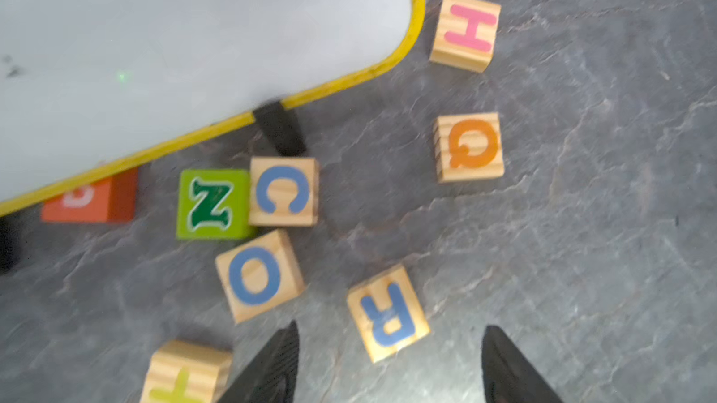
1. The plus-sign block at <183, 387> would fall on which page of a book spread, right or left, if the image is printed as-is?
Left.
2. A caption banner slides in from one edge of the photo. From which edge, top or bottom, must it come to cover the orange-red block at <92, 203> before the plus-sign block at <183, 387>?
Top.
